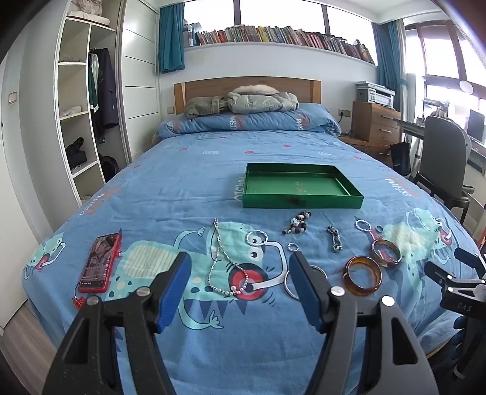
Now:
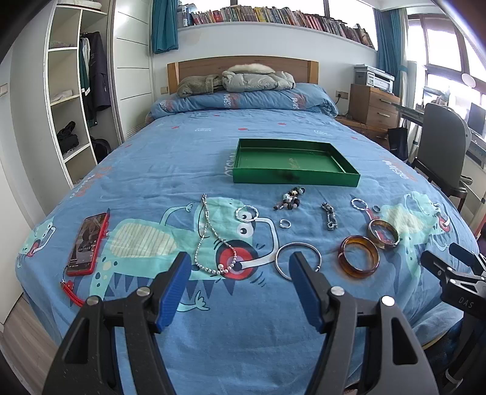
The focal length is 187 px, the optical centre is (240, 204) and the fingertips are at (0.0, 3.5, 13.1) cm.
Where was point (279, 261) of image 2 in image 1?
[288, 282]
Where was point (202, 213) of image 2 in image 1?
[214, 238]
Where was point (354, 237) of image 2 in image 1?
[358, 258]
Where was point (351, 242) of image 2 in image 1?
[355, 262]
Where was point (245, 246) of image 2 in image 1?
[256, 269]
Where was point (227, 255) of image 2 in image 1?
[239, 277]
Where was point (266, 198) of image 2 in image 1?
[275, 223]
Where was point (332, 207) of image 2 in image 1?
[337, 229]
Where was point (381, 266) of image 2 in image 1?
[384, 283]
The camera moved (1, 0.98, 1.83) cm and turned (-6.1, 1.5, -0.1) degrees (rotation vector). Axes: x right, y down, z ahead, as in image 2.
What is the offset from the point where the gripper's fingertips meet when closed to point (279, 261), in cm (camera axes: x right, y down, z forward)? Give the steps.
Same point in image 1: (288, 282)
Lens distortion: small
Corrected for the turn = (288, 282) rotated by (6.1, -1.5, 0.1) degrees = (281, 259)
Shift in x = 281 - 279 = 2 px, too small to triangulate
Estimated depth ≈ 25.6 cm
Right of the camera ≈ 5.6 cm
Down from the camera ≈ 8.2 cm
From the fingertips = (right, down, depth) - fingertips = (5.6, 8.2, 25.6) - (0.0, 3.5, 13.1) = (5.6, 4.7, 12.5) cm
Is that point where the fingertips would close? no
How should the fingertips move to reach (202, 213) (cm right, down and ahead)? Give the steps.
Same point in image 1: (214, 238)
Lens distortion: small
Corrected for the turn = (214, 238) rotated by (6.1, -1.5, 0.1) degrees = (209, 218)
Shift in x = 209 - 202 = 7 px, too small to triangulate
Estimated depth ≈ 33.5 cm
Right of the camera = (x - centre x) · depth / focal length = (202 - 240) · 33.5 / 187 = -6.8 cm
Down from the camera = (y - centre y) · depth / focal length = (213 - 204) · 33.5 / 187 = 1.6 cm
From the fingertips = (right, down, depth) - fingertips = (-6.8, 1.6, 33.5) - (0.0, 3.5, 13.1) = (-6.8, -1.9, 20.4) cm
Is that point where the fingertips would close? no
